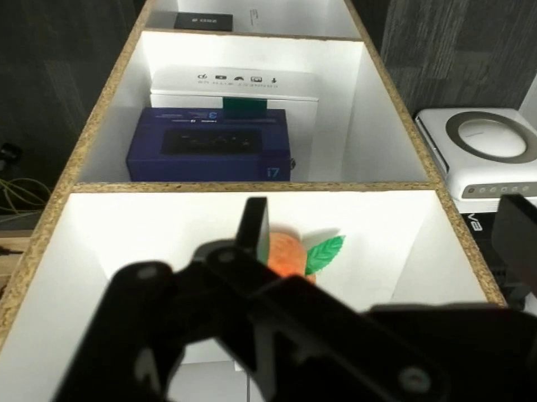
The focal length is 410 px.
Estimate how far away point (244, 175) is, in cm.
40.9
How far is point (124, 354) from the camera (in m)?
0.078
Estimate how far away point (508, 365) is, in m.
0.078
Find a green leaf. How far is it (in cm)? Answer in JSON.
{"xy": [322, 253], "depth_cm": 32.2}
